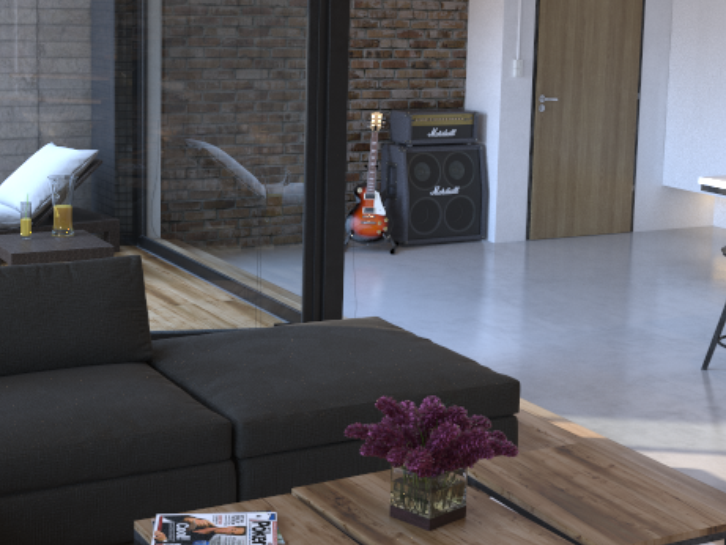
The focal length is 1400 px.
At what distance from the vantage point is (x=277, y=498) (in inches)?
137

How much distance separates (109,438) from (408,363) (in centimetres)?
110

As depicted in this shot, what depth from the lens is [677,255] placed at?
9733 mm

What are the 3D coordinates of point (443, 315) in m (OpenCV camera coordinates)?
(0.45, 0.24, 7.82)

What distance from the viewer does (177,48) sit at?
6150 mm

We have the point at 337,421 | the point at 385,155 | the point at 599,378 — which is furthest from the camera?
the point at 385,155

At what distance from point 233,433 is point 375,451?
1.00 meters

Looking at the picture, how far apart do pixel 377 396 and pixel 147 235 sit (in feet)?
7.32

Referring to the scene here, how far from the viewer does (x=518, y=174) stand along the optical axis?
10.1 meters

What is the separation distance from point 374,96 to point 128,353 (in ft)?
18.1

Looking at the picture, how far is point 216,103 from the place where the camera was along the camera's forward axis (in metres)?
6.23

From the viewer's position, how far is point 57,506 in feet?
12.8

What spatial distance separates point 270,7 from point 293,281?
4.11ft

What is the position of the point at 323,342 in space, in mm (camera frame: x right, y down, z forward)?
(-134, 241, 4875)

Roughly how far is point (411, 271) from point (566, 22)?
7.74 feet

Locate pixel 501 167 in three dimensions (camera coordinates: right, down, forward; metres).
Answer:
(1.00, -0.75, 9.97)

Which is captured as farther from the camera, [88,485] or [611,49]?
[611,49]

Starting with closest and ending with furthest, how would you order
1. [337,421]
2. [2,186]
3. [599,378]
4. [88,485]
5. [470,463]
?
[470,463] → [88,485] → [337,421] → [2,186] → [599,378]

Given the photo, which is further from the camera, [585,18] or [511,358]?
[585,18]

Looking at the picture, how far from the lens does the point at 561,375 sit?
6.66 m

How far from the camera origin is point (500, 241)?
397 inches

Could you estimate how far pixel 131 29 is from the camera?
6094 millimetres

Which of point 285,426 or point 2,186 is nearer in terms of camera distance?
point 285,426
